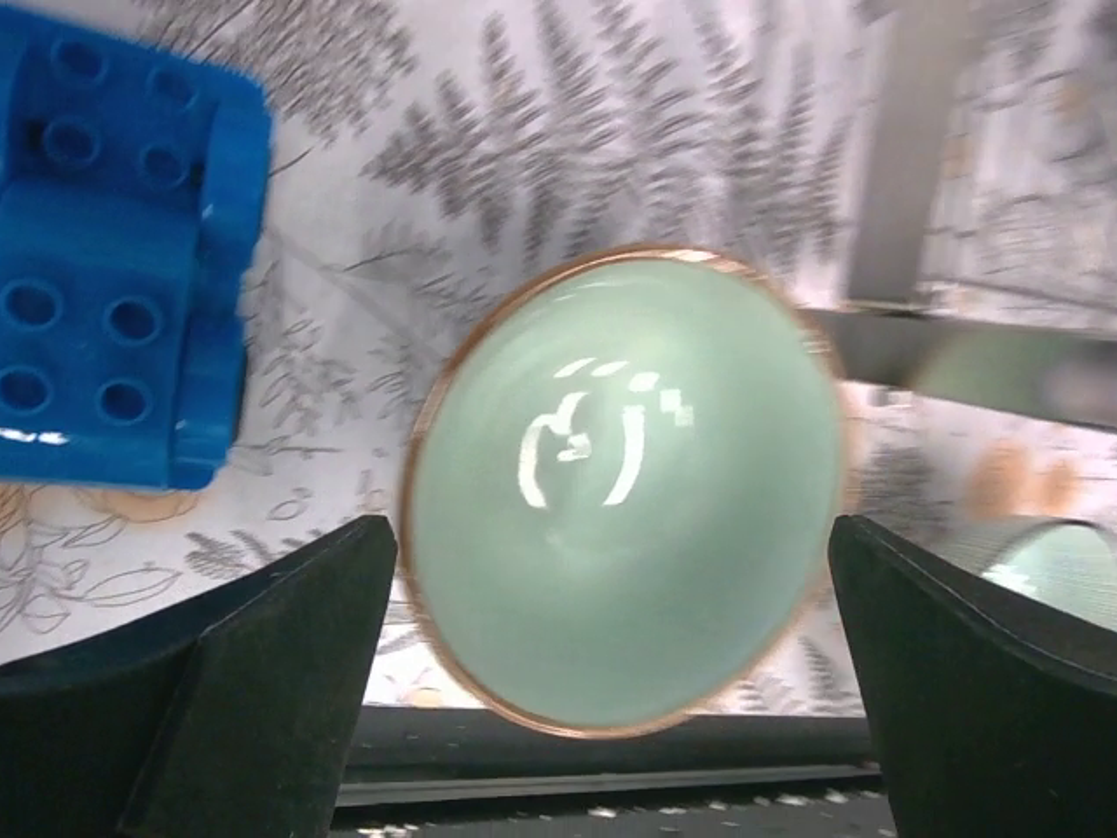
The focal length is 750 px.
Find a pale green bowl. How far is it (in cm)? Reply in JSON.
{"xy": [625, 472], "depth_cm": 22.1}
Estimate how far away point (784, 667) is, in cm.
29.3
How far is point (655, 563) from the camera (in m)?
0.218
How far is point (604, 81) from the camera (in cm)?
21.6
